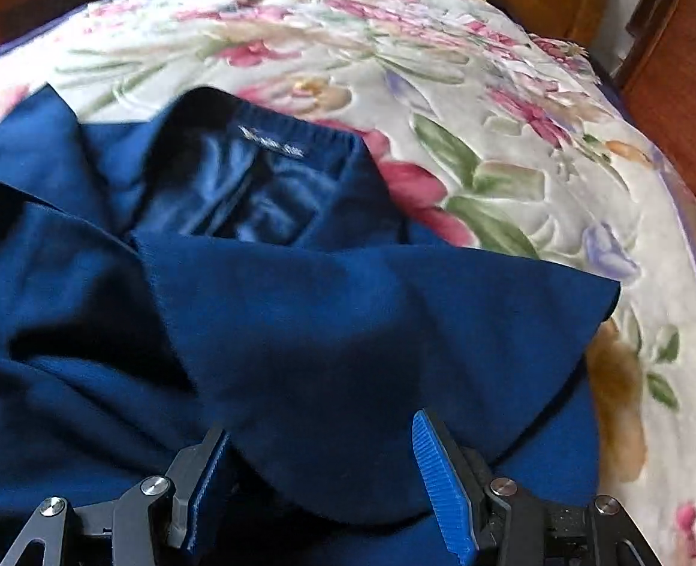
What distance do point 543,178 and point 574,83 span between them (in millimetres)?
534

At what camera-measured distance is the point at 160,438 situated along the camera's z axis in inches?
4.61

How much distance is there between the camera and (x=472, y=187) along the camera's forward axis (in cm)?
30.6

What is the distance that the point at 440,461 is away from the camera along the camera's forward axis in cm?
8.5

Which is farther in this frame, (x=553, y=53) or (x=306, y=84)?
(x=553, y=53)

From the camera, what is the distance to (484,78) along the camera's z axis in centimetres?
49.6

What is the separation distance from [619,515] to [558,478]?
0.309ft

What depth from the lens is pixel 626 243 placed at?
0.308m

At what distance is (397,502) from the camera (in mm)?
123

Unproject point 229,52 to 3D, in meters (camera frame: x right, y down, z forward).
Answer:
(-0.139, -0.290, 0.391)

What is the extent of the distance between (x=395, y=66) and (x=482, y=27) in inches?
24.00

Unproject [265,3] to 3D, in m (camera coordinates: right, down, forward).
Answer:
(-0.146, -0.550, 0.574)

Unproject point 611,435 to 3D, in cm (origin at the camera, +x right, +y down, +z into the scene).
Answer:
(17.6, 9.4, 19.0)

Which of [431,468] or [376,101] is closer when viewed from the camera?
[431,468]

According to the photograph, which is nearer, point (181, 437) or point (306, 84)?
point (181, 437)

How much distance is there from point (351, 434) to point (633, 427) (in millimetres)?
217

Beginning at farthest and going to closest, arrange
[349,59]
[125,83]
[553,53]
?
1. [553,53]
2. [349,59]
3. [125,83]

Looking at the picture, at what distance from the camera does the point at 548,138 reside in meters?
0.414

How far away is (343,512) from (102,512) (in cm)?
8.4

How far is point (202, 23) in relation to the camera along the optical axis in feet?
1.508

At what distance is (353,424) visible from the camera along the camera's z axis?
12.8 cm

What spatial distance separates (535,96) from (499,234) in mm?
401

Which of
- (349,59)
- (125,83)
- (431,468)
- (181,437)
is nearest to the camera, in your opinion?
(431,468)
